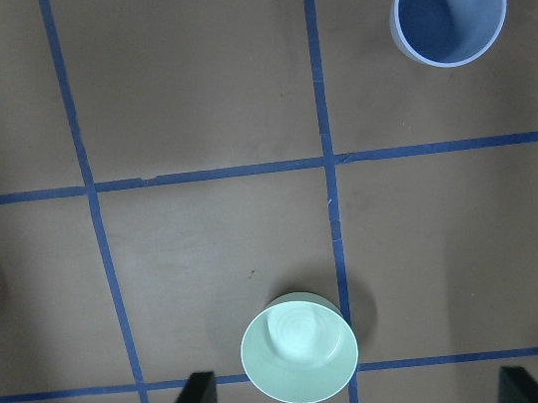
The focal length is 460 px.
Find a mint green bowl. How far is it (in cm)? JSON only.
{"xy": [299, 347], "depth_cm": 51.4}
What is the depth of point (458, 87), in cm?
43.4
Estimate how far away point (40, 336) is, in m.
0.52
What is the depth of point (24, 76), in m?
0.44
